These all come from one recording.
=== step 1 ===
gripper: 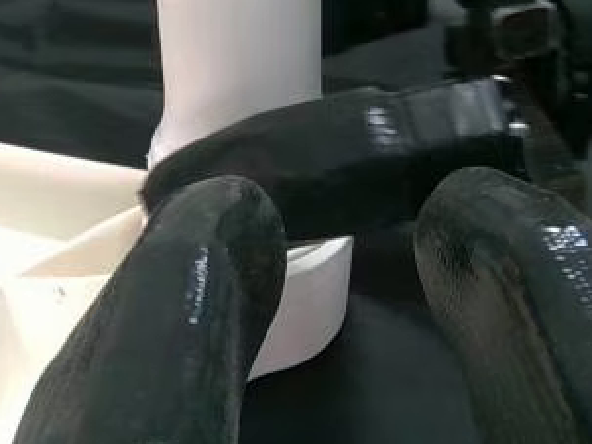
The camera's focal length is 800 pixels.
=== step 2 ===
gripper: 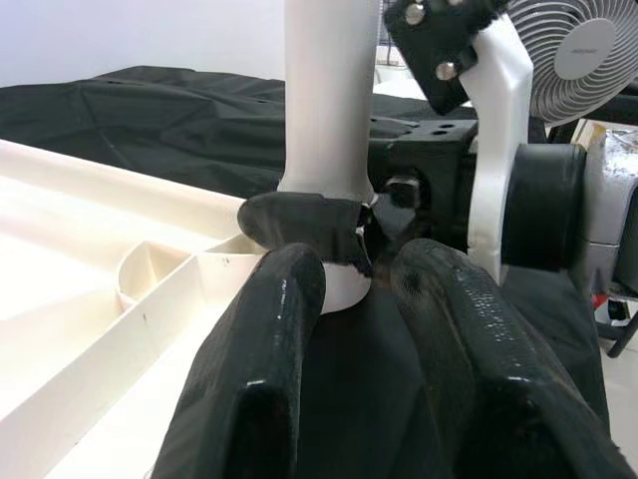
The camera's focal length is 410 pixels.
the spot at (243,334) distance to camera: 6.2 cm.
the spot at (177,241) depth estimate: 20.4 cm.
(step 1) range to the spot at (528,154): 14.7 cm.
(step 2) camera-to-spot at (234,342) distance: 6.1 cm.
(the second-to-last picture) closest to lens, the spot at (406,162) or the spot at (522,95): The spot at (406,162).
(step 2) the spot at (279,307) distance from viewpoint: 6.7 cm.
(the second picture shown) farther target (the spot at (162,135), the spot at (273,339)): The spot at (162,135).
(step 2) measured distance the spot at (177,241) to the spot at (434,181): 12.9 cm.
